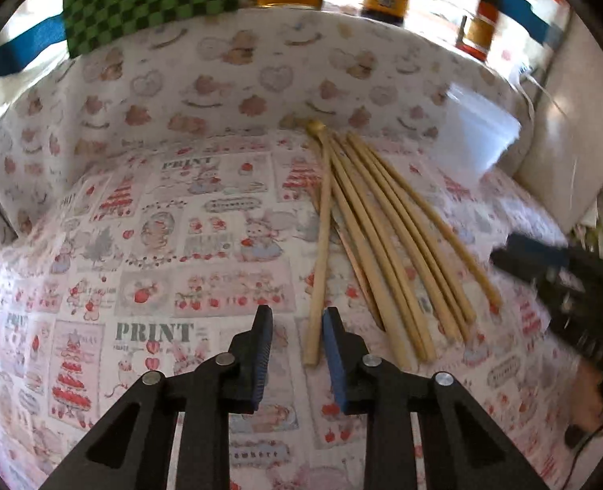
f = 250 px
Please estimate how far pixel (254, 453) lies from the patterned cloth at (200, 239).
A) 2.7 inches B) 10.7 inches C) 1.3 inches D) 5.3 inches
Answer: D)
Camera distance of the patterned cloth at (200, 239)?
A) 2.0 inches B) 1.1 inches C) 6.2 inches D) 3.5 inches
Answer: C)
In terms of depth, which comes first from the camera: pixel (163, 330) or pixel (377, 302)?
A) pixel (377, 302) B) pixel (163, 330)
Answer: B)
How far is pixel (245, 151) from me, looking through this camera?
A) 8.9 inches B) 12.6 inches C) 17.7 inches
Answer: A)
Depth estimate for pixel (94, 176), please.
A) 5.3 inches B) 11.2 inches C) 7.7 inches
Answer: C)
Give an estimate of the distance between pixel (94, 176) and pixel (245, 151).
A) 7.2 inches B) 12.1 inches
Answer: A)
